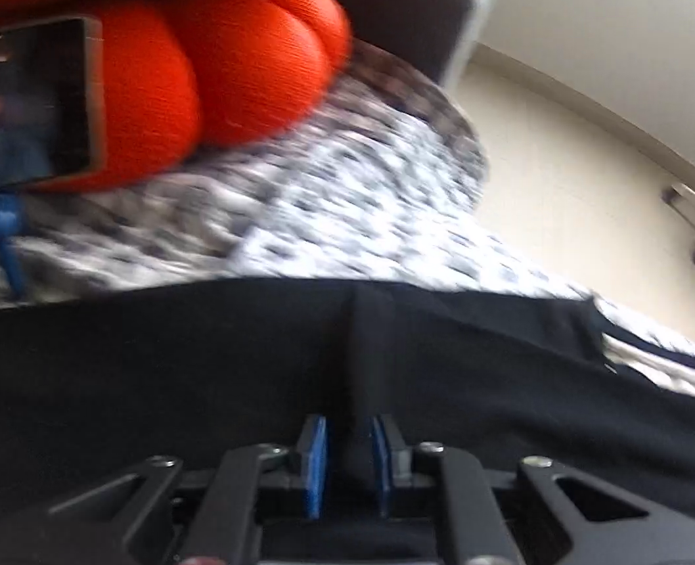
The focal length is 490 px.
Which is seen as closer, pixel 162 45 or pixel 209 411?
pixel 209 411

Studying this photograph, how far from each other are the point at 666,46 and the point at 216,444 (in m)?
2.087

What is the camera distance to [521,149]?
4.559ft

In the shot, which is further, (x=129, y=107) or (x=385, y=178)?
(x=385, y=178)

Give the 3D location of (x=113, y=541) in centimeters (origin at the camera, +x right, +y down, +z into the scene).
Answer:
(-3.6, 3.9, 6.1)

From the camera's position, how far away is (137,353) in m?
0.191

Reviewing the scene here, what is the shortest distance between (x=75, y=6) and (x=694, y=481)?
0.460 meters

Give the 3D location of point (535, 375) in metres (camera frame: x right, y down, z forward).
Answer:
(0.094, 0.046, 0.230)

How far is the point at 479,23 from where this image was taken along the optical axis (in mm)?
446

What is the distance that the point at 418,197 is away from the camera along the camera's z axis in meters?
0.399

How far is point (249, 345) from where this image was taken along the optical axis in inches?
7.86

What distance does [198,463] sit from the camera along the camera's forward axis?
0.550ft

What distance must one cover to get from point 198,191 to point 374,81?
0.874 ft

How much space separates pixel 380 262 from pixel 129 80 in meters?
0.171

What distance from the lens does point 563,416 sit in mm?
218

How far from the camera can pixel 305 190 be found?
0.992ft

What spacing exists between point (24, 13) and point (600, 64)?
1985 mm

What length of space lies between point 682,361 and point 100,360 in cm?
36.2

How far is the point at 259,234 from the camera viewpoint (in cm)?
26.1

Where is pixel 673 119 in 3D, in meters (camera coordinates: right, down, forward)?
(1.353, -0.700, 1.637)

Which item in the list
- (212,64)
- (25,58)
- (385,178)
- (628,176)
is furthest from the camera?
(628,176)

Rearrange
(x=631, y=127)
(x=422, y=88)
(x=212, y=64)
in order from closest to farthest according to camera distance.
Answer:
(x=212, y=64)
(x=422, y=88)
(x=631, y=127)

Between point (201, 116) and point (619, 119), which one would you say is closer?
point (201, 116)
